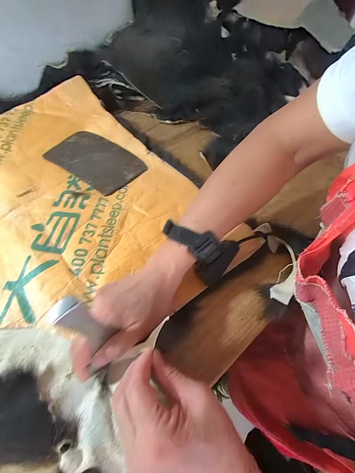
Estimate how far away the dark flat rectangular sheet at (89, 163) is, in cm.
46.8
